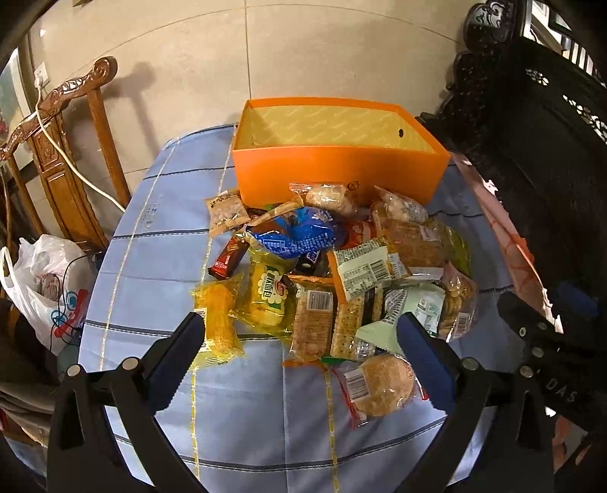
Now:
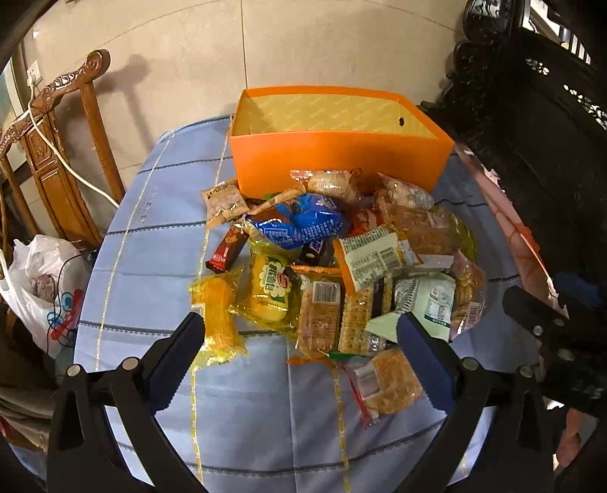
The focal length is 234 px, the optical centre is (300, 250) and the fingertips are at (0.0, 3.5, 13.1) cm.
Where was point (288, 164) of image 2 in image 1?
[288, 176]
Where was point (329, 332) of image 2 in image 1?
[321, 338]
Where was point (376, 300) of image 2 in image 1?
[366, 309]
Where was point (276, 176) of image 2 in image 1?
[276, 187]
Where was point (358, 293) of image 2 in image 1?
[349, 302]
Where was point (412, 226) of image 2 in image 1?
[404, 239]
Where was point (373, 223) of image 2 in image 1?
[367, 235]
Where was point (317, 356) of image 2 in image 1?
[310, 359]
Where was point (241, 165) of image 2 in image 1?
[243, 177]
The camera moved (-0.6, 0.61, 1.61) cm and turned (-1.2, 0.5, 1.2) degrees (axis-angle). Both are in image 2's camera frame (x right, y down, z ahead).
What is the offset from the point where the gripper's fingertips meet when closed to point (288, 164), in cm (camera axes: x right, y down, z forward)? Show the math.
In image 1: (288, 176)
Lens distortion: small
Without the rotation = (288, 176) rotated by (1.2, -0.5, -1.2) degrees = (284, 171)
Shift in y = 171 - 164 = 7 px, too small to triangulate
Depth ≈ 29.5 cm
Right of the camera ≈ -1.7 cm
Down from the camera ≈ -11.4 cm
Offset = (right, down, depth) - fingertips = (-1.7, -11.4, 29.5) - (0.0, 3.5, 13.1) = (-1.7, -14.9, 16.4) cm
Would closing now pinch that exact spot? no
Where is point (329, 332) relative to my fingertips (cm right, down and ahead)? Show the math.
In image 1: (321, 338)
Lens distortion: small
Without the rotation = (321, 338) rotated by (1.2, -0.5, -1.2) degrees = (321, 332)
Shift in x = 321 - 329 = -8 px, too small to triangulate
Depth ≈ 21.8 cm
Right of the camera ≈ 2.8 cm
Down from the camera ≈ 8.0 cm
Offset = (right, down, depth) - fingertips = (2.8, 8.0, 21.8) - (0.0, 3.5, 13.1) = (2.8, 4.5, 8.7) cm
Would closing now pinch that exact spot? no
